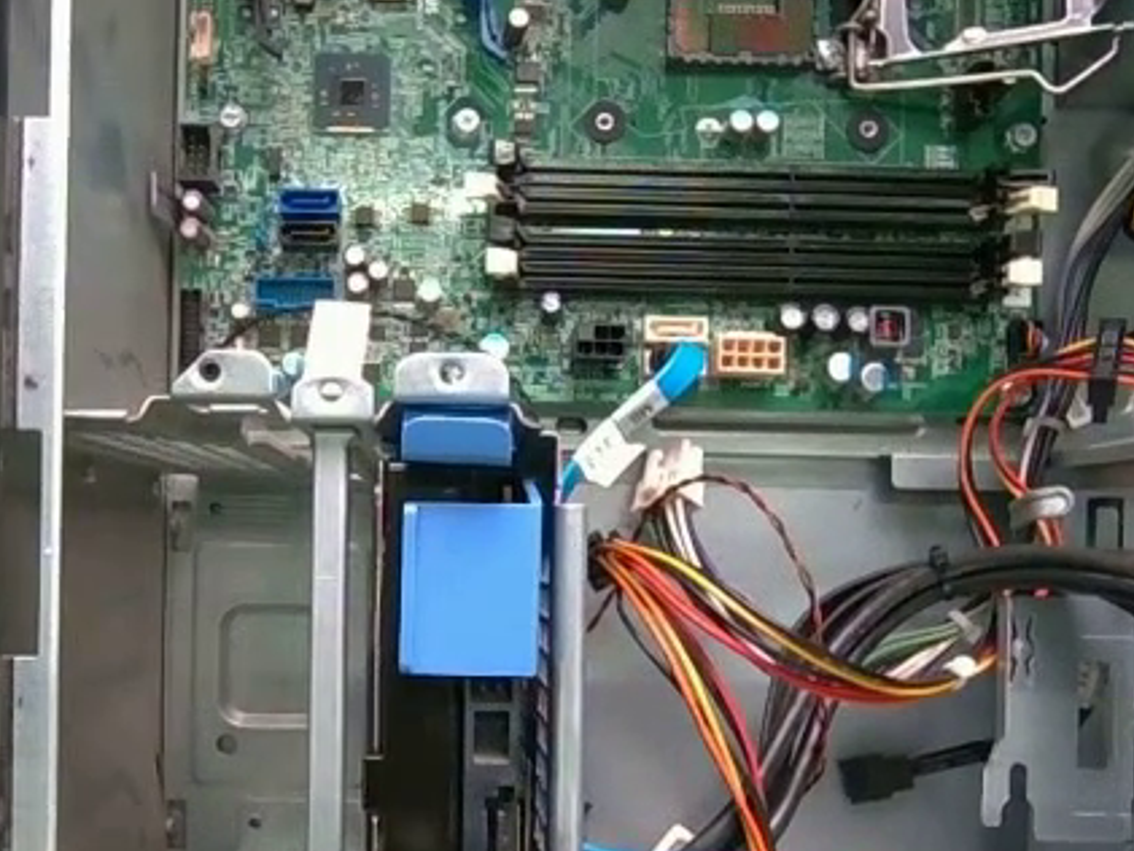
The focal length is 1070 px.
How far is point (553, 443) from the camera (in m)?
0.167
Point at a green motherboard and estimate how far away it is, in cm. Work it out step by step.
Position in the image: (615, 47)
Opposite edges: (182, 141), (1038, 147)
Span in the image = sqrt((1038 - 182)^2 + (147 - 141)^2) = 856 px
True span ≈ 24.0 cm
Distance from the camera = focal length * true span / span in the image = 1070 * 24.0 / 856 = 30.0 cm
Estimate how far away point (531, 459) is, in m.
0.164
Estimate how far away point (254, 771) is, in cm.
31.1
